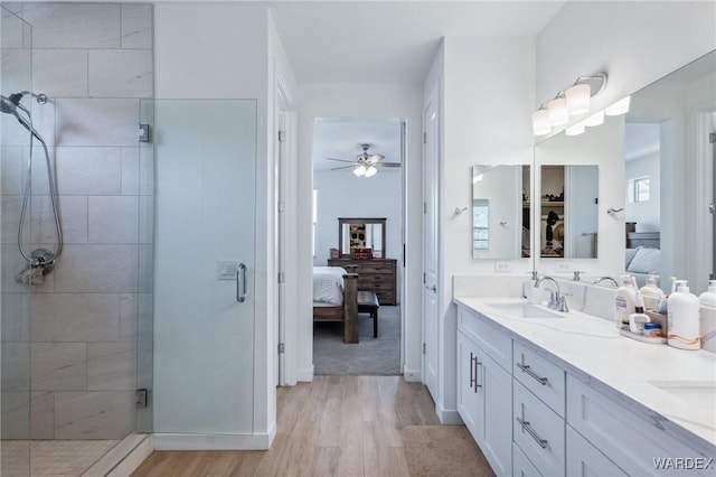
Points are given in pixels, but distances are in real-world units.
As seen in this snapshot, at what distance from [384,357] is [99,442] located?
2.50m

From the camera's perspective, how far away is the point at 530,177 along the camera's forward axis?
8.32 ft

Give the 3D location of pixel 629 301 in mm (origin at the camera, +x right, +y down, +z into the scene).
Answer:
(1138, 265, 1562)

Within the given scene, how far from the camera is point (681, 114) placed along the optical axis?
1.45m

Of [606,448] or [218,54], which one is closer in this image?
[606,448]

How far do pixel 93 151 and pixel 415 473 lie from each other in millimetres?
2604

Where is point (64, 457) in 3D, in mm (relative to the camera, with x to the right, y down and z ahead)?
(-1634, 1217, 2072)

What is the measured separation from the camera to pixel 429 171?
9.94 ft

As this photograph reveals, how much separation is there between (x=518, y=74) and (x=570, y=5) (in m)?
0.47

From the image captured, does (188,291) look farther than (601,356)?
Yes

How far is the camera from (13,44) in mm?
1863

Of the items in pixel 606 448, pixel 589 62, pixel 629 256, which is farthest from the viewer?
pixel 589 62

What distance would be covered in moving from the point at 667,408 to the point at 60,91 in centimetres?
311

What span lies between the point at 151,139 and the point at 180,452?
74.0 inches

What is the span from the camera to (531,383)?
4.90 feet

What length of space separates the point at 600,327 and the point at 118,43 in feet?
10.0

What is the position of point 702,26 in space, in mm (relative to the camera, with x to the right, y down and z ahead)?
(1280, -789, 1386)

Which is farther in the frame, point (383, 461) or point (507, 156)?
point (507, 156)

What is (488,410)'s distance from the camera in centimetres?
195

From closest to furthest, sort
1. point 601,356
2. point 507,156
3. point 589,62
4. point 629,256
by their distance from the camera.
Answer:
1. point 601,356
2. point 629,256
3. point 589,62
4. point 507,156

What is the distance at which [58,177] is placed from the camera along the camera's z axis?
2.20 m

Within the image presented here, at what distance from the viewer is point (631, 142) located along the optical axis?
1731 millimetres

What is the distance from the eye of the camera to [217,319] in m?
2.26
